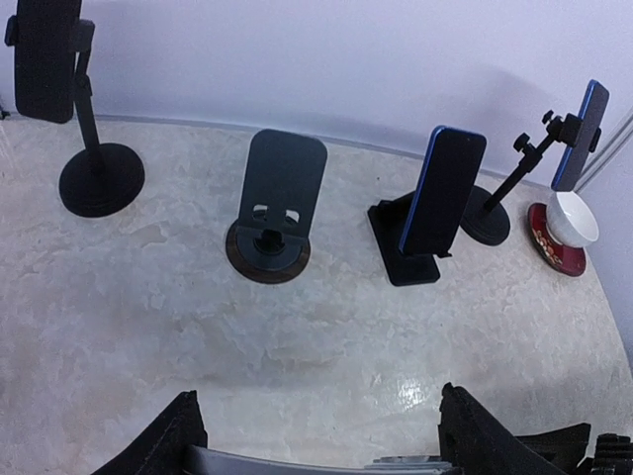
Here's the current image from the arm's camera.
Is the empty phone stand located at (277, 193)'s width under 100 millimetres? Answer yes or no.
Yes.
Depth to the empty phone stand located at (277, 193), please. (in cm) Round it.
It's roughly 31 centimetres from the lens.
